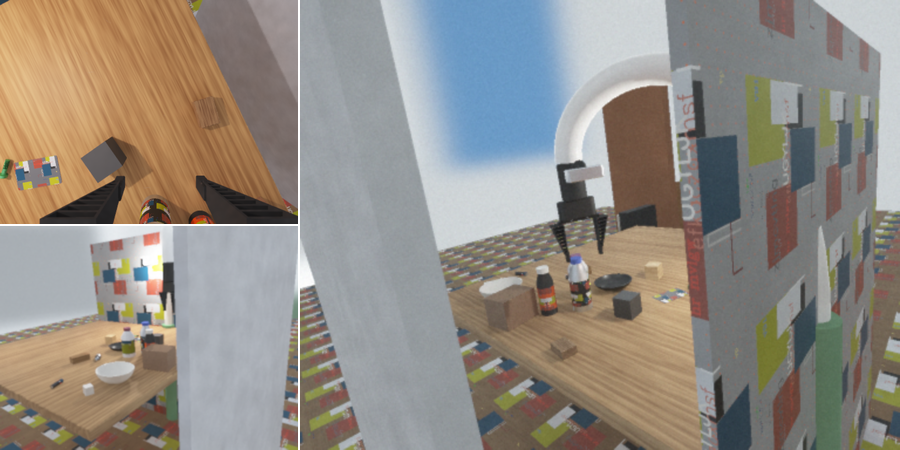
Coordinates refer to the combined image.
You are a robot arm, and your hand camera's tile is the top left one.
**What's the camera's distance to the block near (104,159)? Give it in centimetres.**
28.9 centimetres

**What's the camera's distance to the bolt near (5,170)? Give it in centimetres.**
33.4 centimetres

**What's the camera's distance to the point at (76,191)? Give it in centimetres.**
34.2 centimetres

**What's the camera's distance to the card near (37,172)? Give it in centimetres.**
34.3 centimetres

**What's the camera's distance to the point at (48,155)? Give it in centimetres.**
34.2 centimetres

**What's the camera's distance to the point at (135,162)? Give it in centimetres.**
33.7 centimetres

